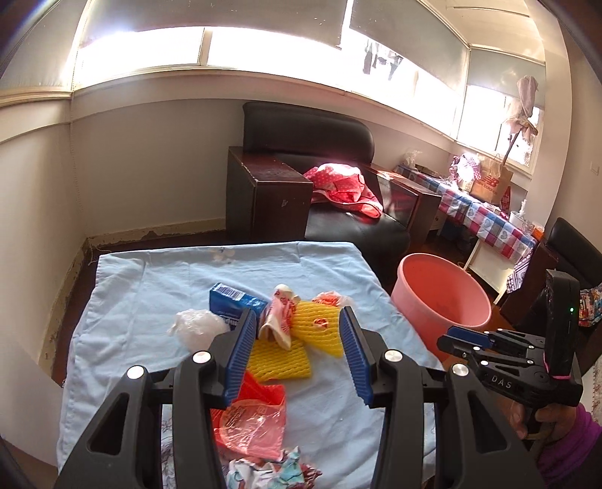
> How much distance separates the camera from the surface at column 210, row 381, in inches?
Roughly 2.7 inches.
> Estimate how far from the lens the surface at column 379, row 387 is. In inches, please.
2.6 inches or so.
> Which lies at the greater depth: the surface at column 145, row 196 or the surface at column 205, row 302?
That's the surface at column 145, row 196.
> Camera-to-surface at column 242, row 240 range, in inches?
34.1 inches from the camera.
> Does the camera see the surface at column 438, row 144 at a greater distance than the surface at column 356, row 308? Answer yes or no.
Yes
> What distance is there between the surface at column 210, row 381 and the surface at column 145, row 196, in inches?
The distance is about 53.4 inches.
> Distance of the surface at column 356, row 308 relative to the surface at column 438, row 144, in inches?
Straight line: 86.9 inches.
